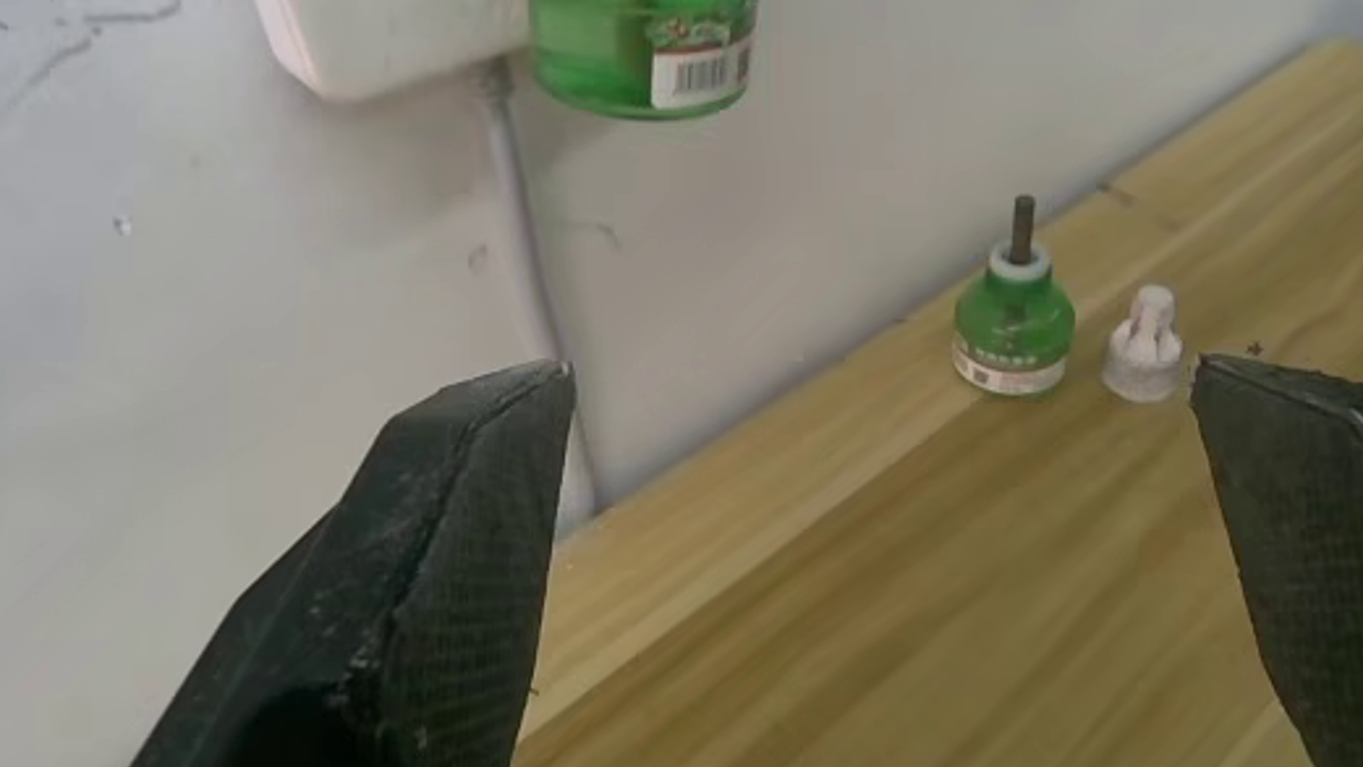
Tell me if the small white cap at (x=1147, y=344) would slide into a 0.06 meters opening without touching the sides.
Yes
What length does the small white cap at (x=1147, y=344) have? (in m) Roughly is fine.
~0.04 meters
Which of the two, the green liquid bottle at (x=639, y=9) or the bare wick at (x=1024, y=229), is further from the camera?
The bare wick
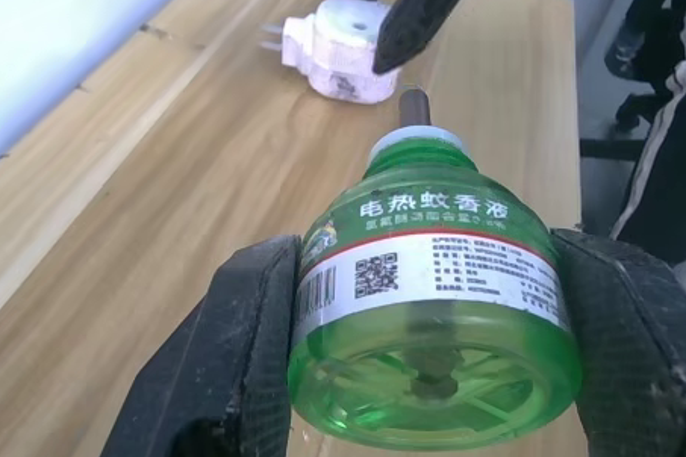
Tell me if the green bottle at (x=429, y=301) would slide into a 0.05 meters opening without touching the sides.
Yes
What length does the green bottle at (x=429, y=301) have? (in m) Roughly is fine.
~0.06 meters
